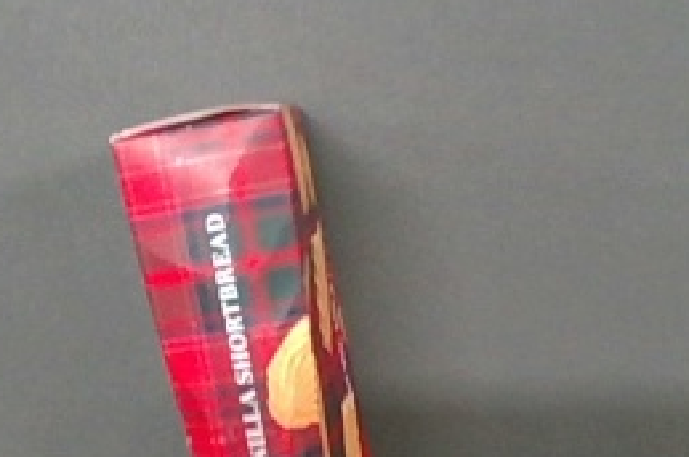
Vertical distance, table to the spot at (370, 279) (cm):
0.0
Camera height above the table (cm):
34.3
